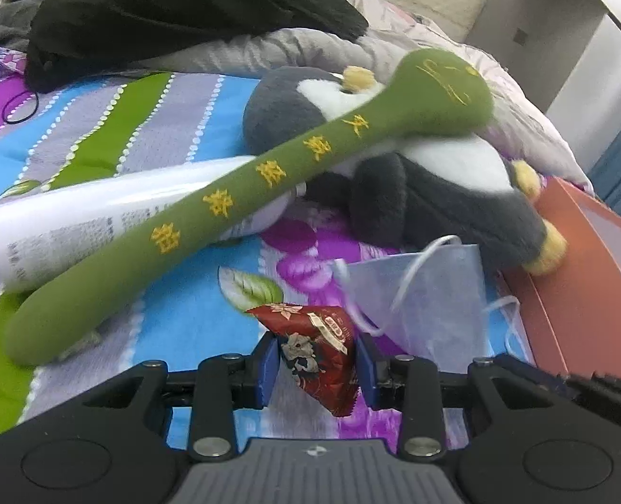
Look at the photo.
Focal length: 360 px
the spot at (382, 415) ↔ the crinkly red snack packet at (319, 354) distance (centimeters):
9.4
further back: the spot at (147, 490) or the crinkly red snack packet at (319, 354):
crinkly red snack packet at (319, 354)
dist the spot at (606, 108) to the spot at (509, 18) (centimeters):
80.2
range to the spot at (244, 3) (centimeters):
36.7
farther from lens, the spot at (491, 310) or the spot at (200, 329):
spot at (491, 310)
